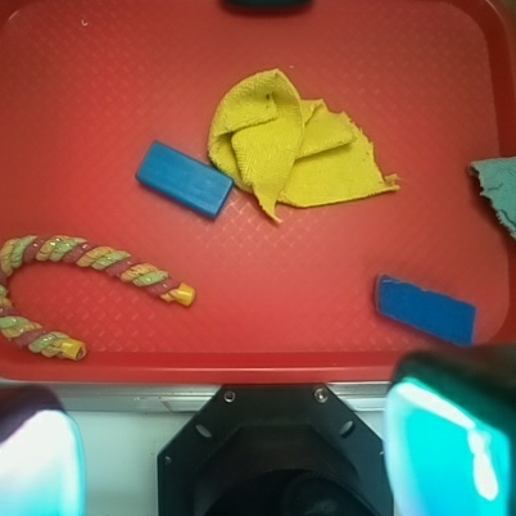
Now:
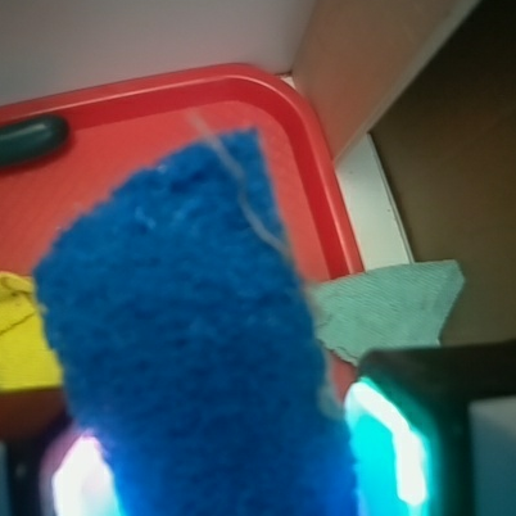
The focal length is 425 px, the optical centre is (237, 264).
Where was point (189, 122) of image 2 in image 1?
[409, 11]
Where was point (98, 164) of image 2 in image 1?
[330, 27]
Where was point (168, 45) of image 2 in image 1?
out of view
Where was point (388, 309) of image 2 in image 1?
out of view
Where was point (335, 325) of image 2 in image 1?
[503, 192]
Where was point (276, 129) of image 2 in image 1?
[478, 33]
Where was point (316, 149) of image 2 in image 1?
[513, 52]
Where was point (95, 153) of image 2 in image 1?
[329, 17]
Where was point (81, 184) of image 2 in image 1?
[314, 38]
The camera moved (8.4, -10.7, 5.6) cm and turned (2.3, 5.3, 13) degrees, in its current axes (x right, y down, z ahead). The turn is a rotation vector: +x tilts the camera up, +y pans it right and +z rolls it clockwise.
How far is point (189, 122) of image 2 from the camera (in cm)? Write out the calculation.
Same point in image 1: (409, 11)
Lens distortion: too large to triangulate
Depth: about 26.0 cm
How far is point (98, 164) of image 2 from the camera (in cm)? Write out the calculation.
Same point in image 1: (330, 27)
Lens distortion: too large to triangulate
Depth: about 25.2 cm
